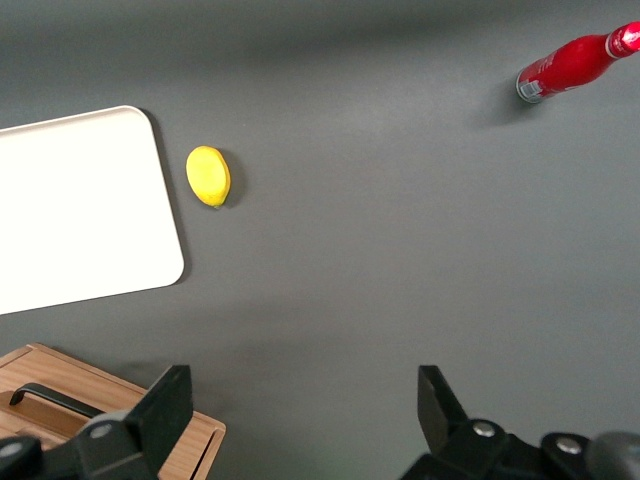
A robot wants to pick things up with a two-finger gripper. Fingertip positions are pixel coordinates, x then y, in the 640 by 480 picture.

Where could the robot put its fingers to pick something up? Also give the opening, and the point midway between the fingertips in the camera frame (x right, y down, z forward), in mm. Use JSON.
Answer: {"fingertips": [[188, 195], [244, 170]], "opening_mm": 90, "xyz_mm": [-157, -83, 557]}

